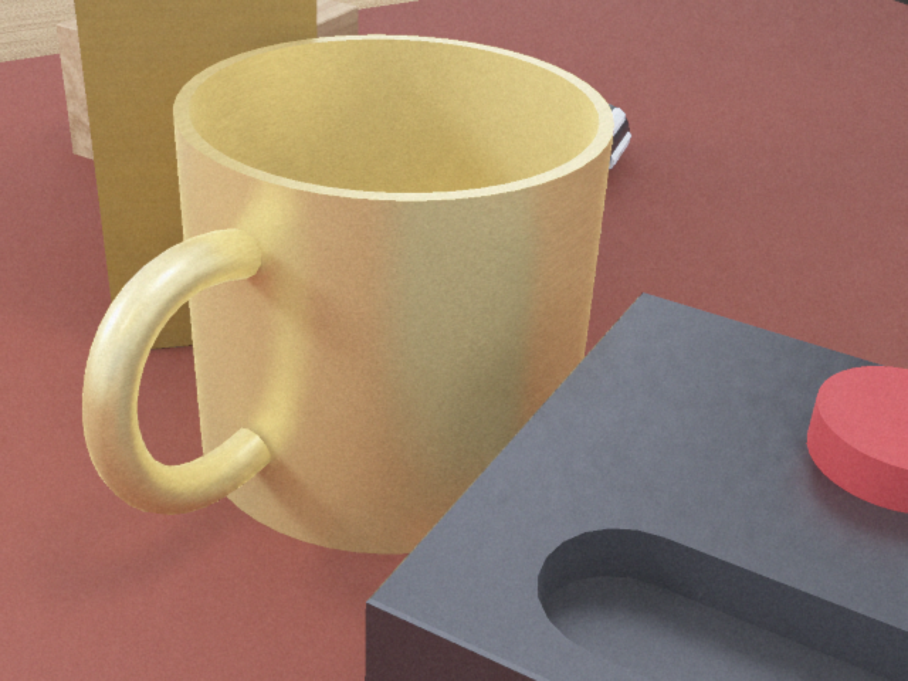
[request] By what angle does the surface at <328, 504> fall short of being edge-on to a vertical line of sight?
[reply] roughly 0 deg
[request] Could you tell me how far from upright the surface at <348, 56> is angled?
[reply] roughly 0 deg
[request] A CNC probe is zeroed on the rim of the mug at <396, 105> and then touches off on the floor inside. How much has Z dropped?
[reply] roughly 80 mm
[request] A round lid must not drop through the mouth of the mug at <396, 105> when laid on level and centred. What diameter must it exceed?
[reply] roughly 88 mm
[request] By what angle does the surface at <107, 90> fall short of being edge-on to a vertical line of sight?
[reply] roughly 0 deg
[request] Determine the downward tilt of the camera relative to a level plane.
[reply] roughly 32 deg
